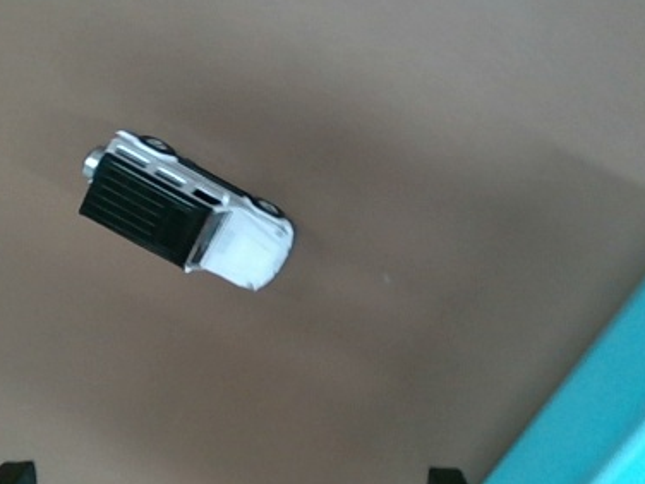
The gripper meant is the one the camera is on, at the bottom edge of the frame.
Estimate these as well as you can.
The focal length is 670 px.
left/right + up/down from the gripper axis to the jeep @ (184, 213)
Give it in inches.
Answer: 1.6 to the left / 2.0 up
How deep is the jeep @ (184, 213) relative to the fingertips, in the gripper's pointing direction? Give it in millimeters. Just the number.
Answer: 209
